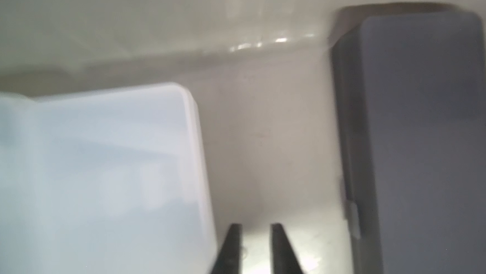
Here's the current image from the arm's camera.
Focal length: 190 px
Q: Vertical offset of the white case seen at 99,172 w.r.t. gripper axis, end-effector frame.
A: Up 0.027 m
Q: Give the sideways, vertical and forward/back distances from the fingertips to the dark case seen at 421,128.
A: Right 0.092 m, up 0.036 m and forward 0.027 m
Q: What lateral offset do the fingertips have to make up to be aligned with the white case seen at 99,172?
A: Left 0.073 m
Q: What is the distance between the camera and the white case seen at 99,172?
A: 0.087 m
